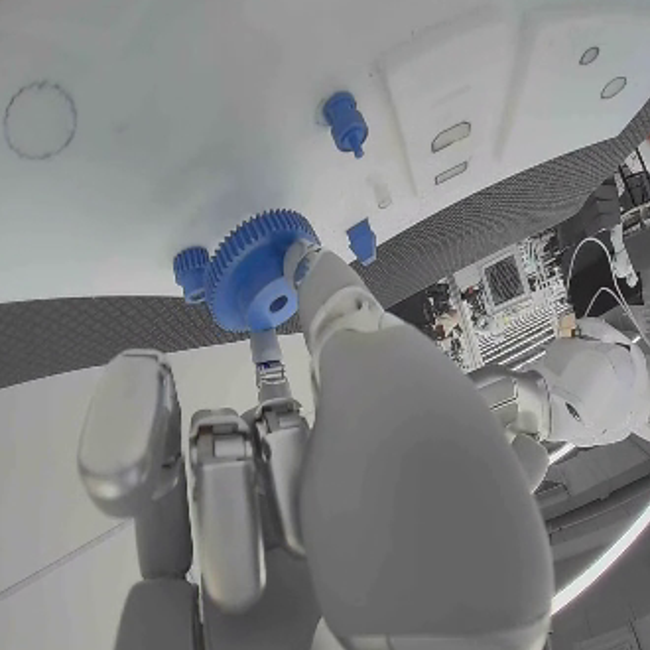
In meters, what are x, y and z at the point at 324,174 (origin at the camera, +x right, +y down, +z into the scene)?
(-0.001, -0.067, 0.141)

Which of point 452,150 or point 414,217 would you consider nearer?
point 452,150

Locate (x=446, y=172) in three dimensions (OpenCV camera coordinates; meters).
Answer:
(0.085, -0.091, 0.172)

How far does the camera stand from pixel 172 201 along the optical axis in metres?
0.109

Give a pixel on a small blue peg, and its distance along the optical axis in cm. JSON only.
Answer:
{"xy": [343, 117], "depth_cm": 9.9}

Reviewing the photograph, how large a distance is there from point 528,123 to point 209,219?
0.663 feet

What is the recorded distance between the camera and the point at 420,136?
13.2 centimetres

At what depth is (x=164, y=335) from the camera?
0.776 feet

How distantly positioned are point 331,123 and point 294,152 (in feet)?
0.075

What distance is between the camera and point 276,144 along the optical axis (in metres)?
0.110

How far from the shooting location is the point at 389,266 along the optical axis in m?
0.361

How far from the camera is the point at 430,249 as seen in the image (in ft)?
1.155

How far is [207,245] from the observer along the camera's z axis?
0.149 m

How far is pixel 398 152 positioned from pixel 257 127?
8.4 cm

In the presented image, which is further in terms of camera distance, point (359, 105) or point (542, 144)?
point (542, 144)

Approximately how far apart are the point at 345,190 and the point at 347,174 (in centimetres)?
1.4

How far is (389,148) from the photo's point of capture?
13.7 centimetres

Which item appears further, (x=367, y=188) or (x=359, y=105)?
(x=367, y=188)

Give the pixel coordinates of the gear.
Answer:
(259,266)
